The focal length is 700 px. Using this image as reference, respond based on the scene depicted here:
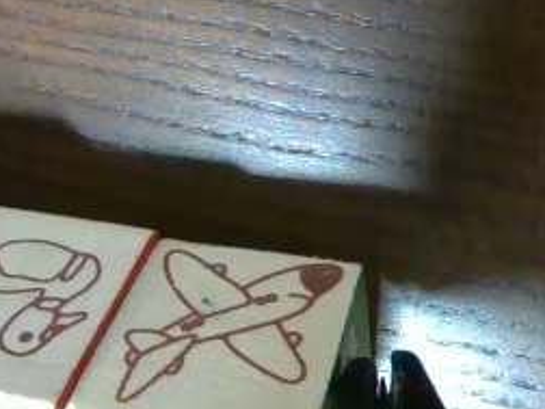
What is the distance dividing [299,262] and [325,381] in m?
0.02

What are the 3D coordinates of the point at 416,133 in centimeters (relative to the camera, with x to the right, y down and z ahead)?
(2.2, -1.1, 10.4)

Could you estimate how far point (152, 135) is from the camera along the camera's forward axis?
0.384ft

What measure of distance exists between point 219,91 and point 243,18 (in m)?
0.01

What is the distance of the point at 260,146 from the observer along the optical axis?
0.367 ft

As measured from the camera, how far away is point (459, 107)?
3.95 inches

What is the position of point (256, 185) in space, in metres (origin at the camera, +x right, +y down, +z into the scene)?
(-0.002, -0.003, 0.114)

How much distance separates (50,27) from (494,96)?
72 millimetres

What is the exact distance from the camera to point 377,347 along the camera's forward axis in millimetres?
116

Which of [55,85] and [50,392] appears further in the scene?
[55,85]

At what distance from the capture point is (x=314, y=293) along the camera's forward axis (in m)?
0.09

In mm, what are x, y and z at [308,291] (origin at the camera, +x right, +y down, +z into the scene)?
(5, 11, 94)

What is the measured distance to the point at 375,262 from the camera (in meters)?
0.11

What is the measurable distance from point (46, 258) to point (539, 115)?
73 millimetres

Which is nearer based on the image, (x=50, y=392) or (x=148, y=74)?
(x=50, y=392)

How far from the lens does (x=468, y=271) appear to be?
0.11 meters

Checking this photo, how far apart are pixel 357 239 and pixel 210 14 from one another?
4.2 centimetres

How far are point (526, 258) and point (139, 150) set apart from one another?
0.06 m

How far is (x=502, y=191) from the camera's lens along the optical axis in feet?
0.33

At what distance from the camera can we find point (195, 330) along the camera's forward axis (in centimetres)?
9.3

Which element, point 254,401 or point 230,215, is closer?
point 254,401
